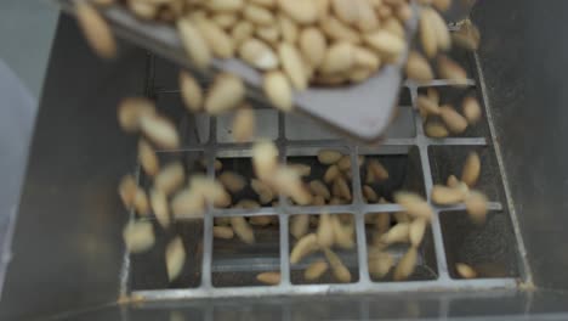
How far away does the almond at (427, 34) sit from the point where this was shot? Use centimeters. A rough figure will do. 40
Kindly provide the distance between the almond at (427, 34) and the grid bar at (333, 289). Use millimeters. 131
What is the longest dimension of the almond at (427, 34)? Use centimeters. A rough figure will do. 2
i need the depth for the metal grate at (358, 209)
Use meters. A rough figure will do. 0.44
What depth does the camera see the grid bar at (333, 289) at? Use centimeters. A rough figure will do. 42
